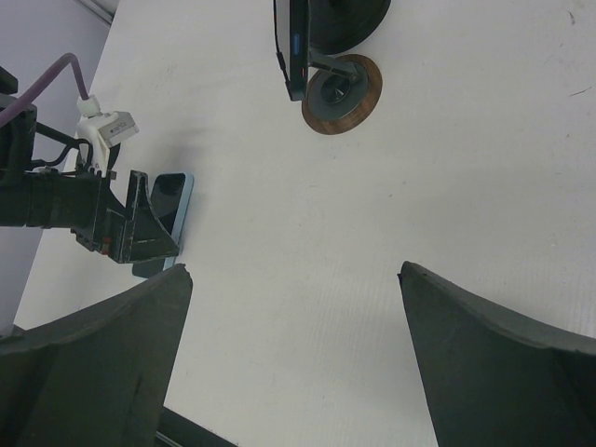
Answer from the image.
est. distance the surface at (358, 54) to the surface at (434, 288) - 35.2 cm
camera depth of the surface at (2, 346) - 6.8 cm
viewer distance to the surface at (358, 54) - 39.5 cm
estimated depth of the surface at (434, 288) - 11.2 cm
foreground pick, the surface at (250, 253) vs the surface at (120, 190) - the surface at (250, 253)
lens-to-surface at (453, 351) distance - 9.9 cm
the surface at (105, 91) distance from viewpoint - 70.8 cm
